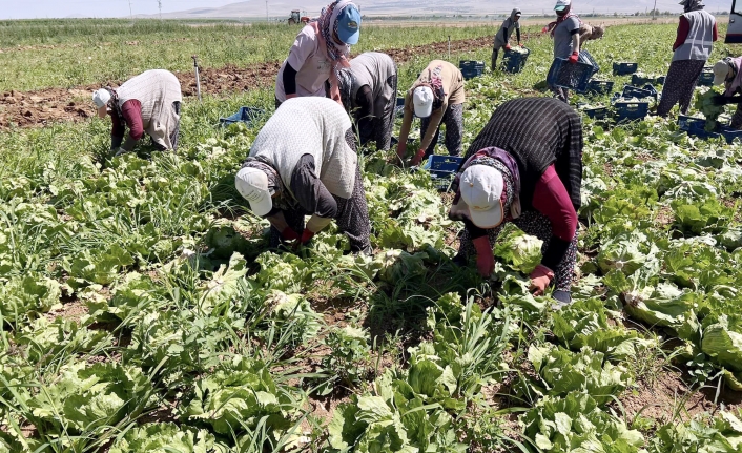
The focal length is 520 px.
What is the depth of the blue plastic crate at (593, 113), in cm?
688.3
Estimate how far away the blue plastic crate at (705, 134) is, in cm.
603.5
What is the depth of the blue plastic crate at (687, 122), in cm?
614.8
